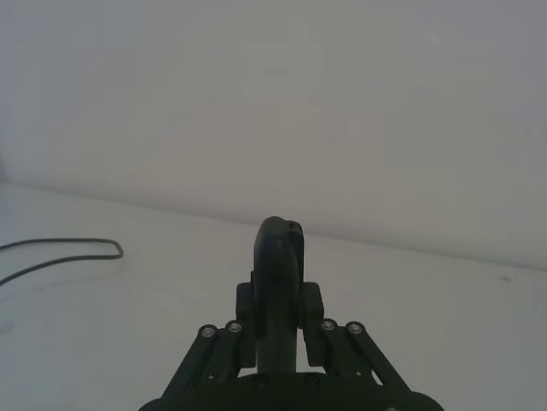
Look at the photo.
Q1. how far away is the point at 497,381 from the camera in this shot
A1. 13.6 inches

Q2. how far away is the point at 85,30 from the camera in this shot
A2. 23.0 inches

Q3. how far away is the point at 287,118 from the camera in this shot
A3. 22.0 inches

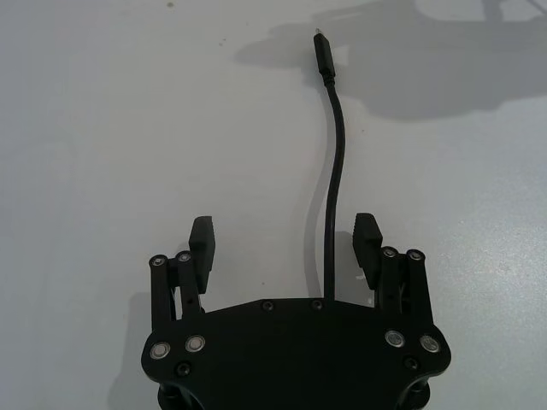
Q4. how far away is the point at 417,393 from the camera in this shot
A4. 4.1 inches

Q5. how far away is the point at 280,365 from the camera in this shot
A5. 3.9 inches

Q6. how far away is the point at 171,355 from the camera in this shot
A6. 4.1 inches

